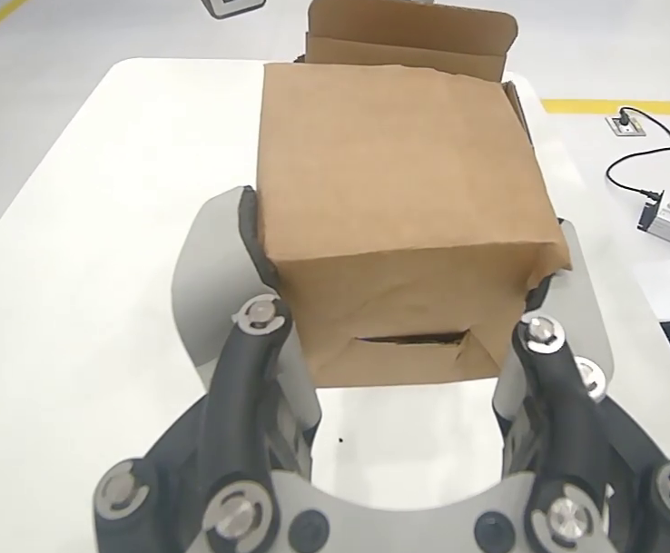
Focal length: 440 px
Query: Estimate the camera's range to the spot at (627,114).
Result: 56.6 in
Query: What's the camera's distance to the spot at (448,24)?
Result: 5.1 in
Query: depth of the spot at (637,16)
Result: 76.1 in
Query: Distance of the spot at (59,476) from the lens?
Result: 12.0 in
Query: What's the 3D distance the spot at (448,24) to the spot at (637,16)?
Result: 107.2 in
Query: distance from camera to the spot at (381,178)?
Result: 4.4 in
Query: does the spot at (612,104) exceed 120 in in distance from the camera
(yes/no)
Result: No
